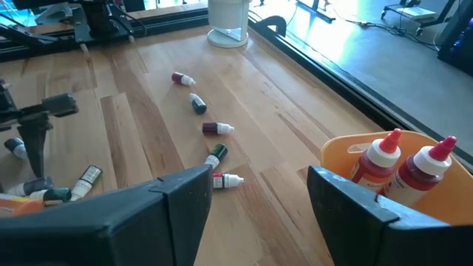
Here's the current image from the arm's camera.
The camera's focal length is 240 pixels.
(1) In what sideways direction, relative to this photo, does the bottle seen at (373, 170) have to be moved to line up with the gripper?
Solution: Left
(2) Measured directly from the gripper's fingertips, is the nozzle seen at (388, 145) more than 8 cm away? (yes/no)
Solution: Yes
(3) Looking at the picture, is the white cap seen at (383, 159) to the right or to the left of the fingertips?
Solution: Right
